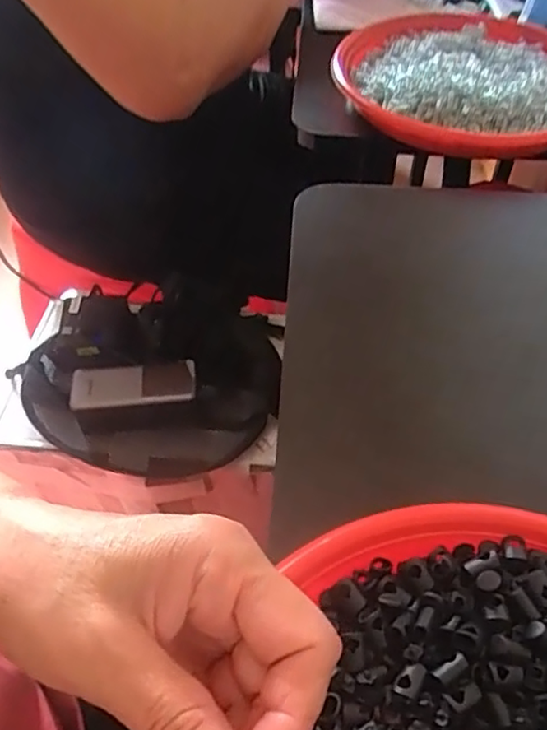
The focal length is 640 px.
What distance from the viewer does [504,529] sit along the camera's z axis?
27.7 centimetres

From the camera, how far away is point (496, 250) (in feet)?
1.45

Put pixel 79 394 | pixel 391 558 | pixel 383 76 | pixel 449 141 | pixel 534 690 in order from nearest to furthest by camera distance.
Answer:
pixel 534 690, pixel 391 558, pixel 449 141, pixel 383 76, pixel 79 394

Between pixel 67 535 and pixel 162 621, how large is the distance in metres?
0.04

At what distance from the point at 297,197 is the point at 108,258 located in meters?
0.36

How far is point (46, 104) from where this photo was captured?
2.205ft

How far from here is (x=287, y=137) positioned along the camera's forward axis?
1.889 ft

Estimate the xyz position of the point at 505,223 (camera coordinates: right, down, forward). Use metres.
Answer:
(0.170, -0.103, 0.466)

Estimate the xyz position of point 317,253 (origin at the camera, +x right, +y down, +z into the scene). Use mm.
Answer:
(32, -79, 462)

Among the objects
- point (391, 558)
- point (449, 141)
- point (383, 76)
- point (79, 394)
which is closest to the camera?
point (391, 558)

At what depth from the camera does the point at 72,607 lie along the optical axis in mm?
179

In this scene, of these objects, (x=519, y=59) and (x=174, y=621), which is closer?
(x=174, y=621)

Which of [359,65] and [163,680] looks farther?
[359,65]

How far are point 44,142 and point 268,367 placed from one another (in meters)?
0.33

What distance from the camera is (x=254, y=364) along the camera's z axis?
735 mm

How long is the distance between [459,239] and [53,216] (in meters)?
0.51

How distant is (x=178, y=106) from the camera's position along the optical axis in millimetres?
612

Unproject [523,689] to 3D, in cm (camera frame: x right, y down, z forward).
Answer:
(9.6, 12.5, 23.3)

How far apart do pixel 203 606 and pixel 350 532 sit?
0.352ft

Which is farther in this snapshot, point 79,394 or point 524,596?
point 79,394

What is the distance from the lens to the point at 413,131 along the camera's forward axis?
0.53 meters

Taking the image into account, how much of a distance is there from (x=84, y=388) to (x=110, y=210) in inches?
7.86

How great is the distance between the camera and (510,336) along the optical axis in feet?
1.35
